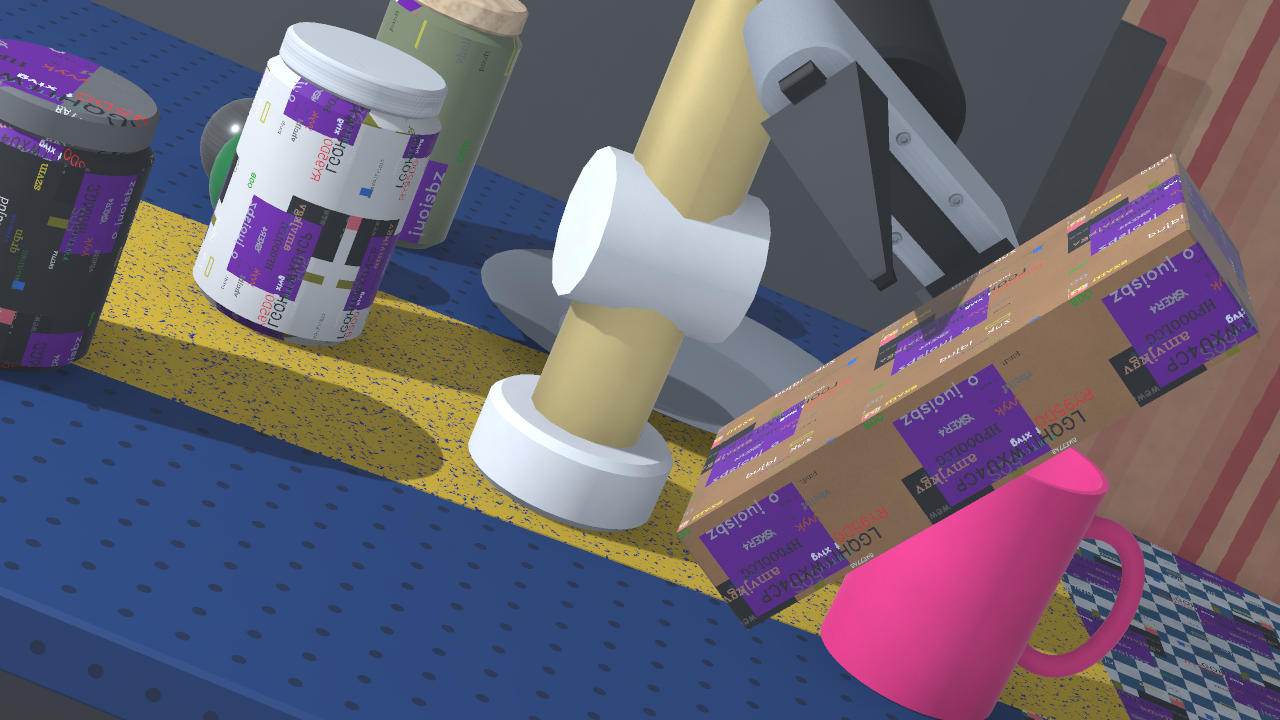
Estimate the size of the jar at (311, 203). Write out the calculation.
Physical size ≈ 14.9 cm
Opposite edges: (262, 333), (375, 40)
Apparent size = √((375 - 262)² + (333 - 40)²) = 314 px
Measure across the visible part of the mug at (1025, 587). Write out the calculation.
Physical size ≈ 13.1 cm
Opposite edges: (861, 681), (1127, 530)
Apparent size = √((1127 - 861)² + (681 - 530)²) = 306 px
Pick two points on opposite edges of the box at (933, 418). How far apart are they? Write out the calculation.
Physical size ≈ 18.5 cm
Opposite edges: (697, 562), (1229, 238)
Apparent size = √((1229 - 697)² + (562 - 238)²) = 623 px
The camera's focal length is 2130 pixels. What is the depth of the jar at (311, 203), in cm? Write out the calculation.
Distance = focal length · physical size / apparent size = 2130 · 14.9 / 314 = 101.1 cm
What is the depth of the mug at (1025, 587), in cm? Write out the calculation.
Distance = focal length · physical size / apparent size = 2130 · 13.1 / 306 = 91.2 cm
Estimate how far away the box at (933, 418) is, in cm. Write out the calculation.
Distance = focal length · physical size / apparent size = 2130 · 18.5 / 623 = 63.3 cm
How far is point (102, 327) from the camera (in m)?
0.936
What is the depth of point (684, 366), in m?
1.202
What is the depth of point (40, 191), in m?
0.823
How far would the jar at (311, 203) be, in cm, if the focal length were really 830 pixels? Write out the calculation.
Distance = focal length · physical size / apparent size = 830 · 14.9 / 314 = 39.4 cm
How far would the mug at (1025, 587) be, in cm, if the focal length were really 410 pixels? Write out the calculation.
Distance = focal length · physical size / apparent size = 410 · 13.1 / 306 = 17.6 cm
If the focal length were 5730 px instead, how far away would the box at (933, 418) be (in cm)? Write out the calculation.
Distance = focal length · physical size / apparent size = 5730 · 18.5 / 623 = 170.2 cm
